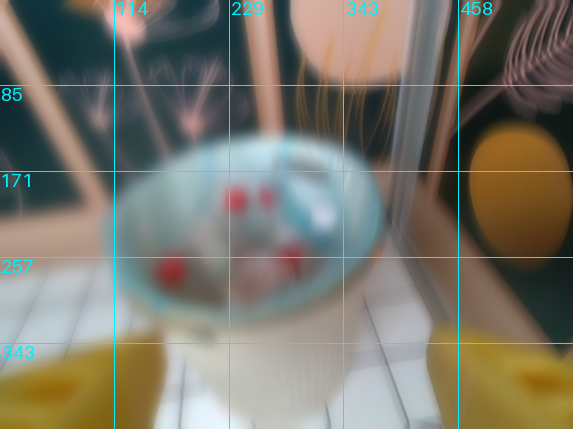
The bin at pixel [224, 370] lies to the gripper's left.
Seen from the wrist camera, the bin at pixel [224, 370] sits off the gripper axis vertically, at 8.0 inches down.
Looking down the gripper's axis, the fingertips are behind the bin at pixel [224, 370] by 6.4 inches.
